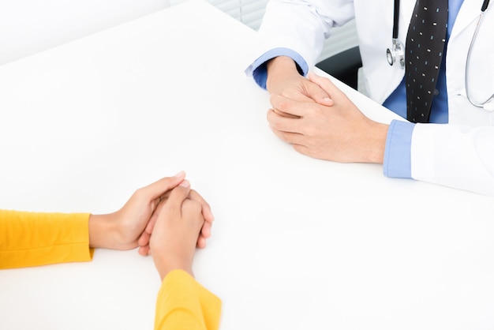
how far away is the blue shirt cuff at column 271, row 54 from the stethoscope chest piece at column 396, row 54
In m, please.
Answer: 0.19
